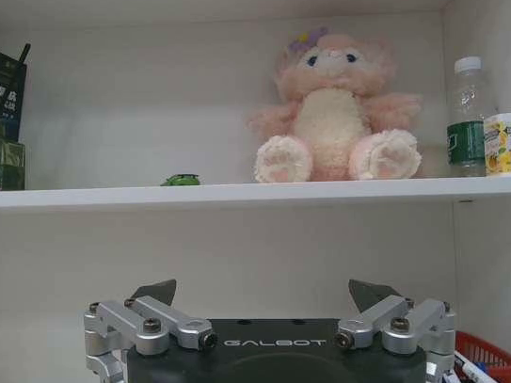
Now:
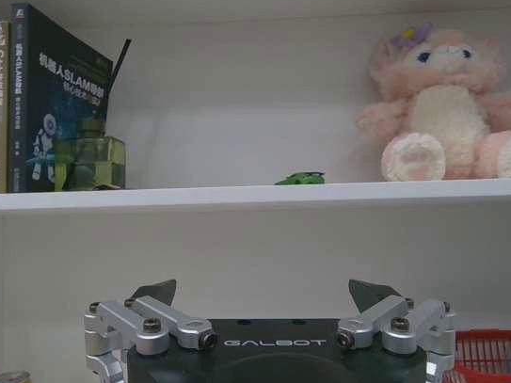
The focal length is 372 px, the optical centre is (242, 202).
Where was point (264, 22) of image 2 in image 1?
[174, 26]
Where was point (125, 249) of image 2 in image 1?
[37, 248]
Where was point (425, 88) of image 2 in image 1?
[312, 92]
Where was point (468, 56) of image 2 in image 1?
[352, 61]
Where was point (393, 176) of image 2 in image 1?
[259, 178]
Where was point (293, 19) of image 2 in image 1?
[201, 23]
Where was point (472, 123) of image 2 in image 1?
[349, 126]
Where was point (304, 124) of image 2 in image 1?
[210, 126]
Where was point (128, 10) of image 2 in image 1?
[36, 15]
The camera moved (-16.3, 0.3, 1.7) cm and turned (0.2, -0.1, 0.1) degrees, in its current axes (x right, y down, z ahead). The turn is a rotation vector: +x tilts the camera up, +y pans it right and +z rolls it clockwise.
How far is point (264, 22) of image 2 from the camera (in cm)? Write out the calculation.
In image 1: (174, 26)
Lens distortion: small
Without the rotation = (174, 26) rotated by (-0.2, 0.1, -0.1) degrees = (174, 28)
Disparity in x = 174 − 264 = -90 px
Pixels from centre = 174 − 242 = -68 px
Depth = (focal length × move right − pixels from centre × move ahead) ÷ disparity = (372 × (-16.3) − (-68) × 1.7) ÷ (-90) = (-6063.6 − (-115.6)) ÷ (-90) = -5948 ÷ (-90) = 66.1 cm
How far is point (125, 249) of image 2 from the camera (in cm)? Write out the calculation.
In image 1: (37, 248)
Lens distortion: small
Without the rotation = (37, 248) rotated by (-0.2, 0.1, -0.1) degrees = (38, 250)
Disparity in x = 38 − 125 = -87 px
Pixels from centre = 38 − 242 = -204 px
Depth = (focal length × move right − pixels from centre × move ahead) ÷ disparity = (372 × (-16.3) − (-204) × 1.7) ÷ (-87) = (-6063.6 − (-346.8)) ÷ (-87) = -5716.8 ÷ (-87) = 65.7 cm
